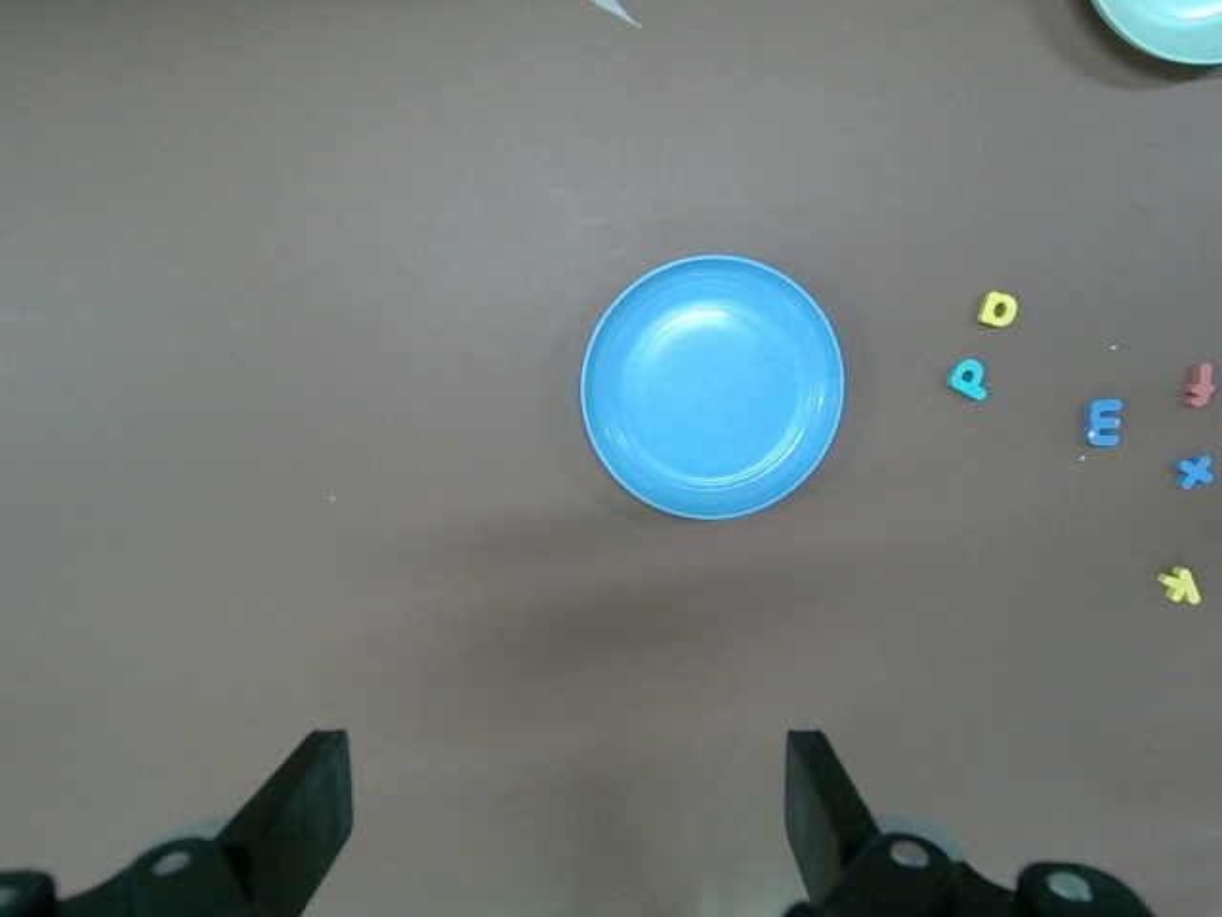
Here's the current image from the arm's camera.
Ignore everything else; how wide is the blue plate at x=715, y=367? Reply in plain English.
The blue plate at x=715, y=367: about 7.7 in.
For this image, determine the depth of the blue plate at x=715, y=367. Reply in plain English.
Approximately 22.3 in.
